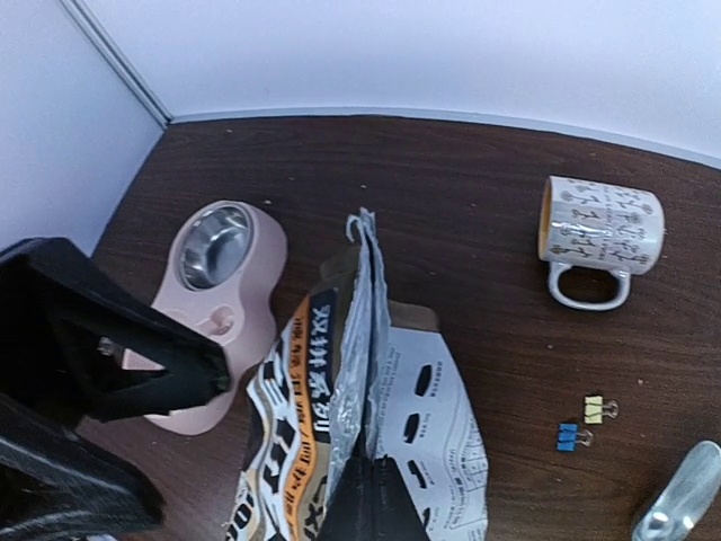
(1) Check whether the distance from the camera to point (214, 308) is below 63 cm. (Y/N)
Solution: Y
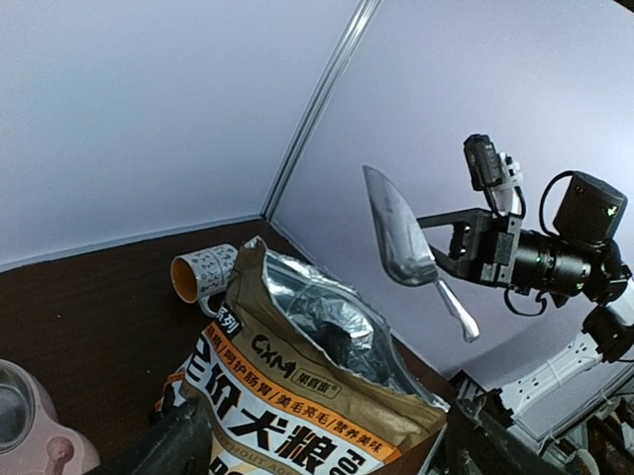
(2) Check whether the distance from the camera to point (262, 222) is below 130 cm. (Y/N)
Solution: Y
